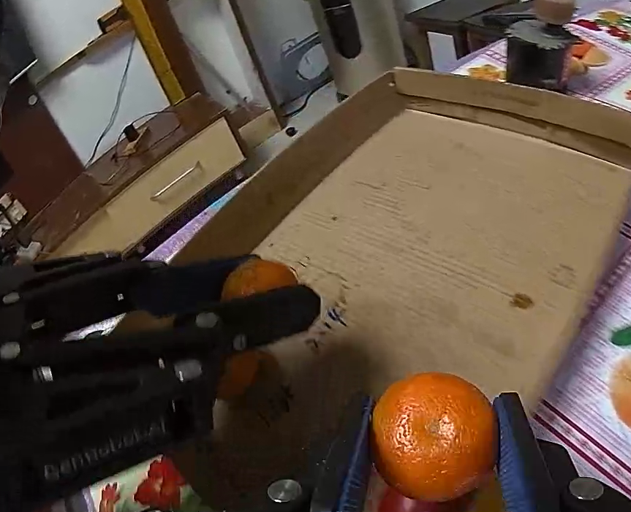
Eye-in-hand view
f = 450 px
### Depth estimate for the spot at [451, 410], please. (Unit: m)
The depth is 0.10 meters.

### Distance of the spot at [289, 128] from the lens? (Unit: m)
Looks like 2.13 meters.

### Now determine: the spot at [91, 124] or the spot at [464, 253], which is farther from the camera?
Looks like the spot at [91, 124].

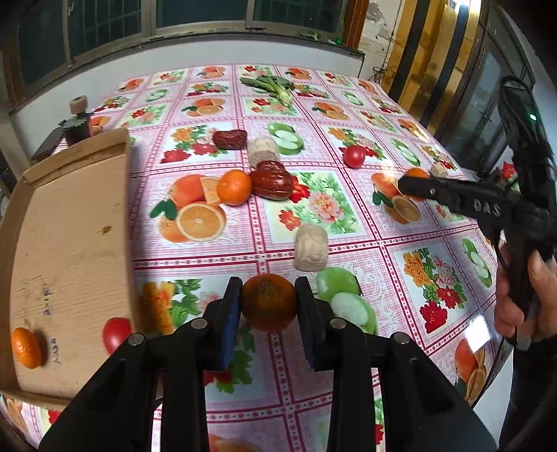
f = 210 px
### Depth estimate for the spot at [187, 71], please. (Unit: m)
The depth is 0.47 meters.

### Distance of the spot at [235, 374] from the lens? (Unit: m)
Looks like 0.12 meters.

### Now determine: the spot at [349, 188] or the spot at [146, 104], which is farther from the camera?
Looks like the spot at [146, 104].

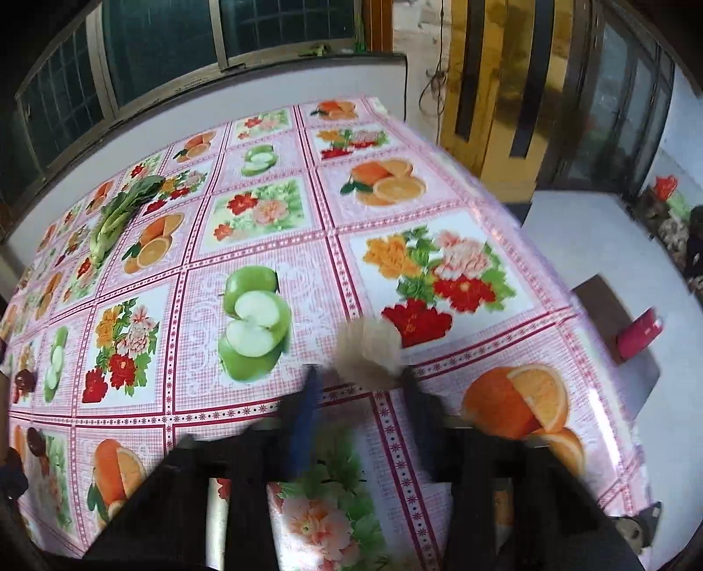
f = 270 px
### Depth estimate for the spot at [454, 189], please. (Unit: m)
The depth is 0.23 meters.

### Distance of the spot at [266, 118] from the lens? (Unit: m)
Looks like 0.36 meters.

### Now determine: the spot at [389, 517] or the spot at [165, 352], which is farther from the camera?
Looks like the spot at [165, 352].

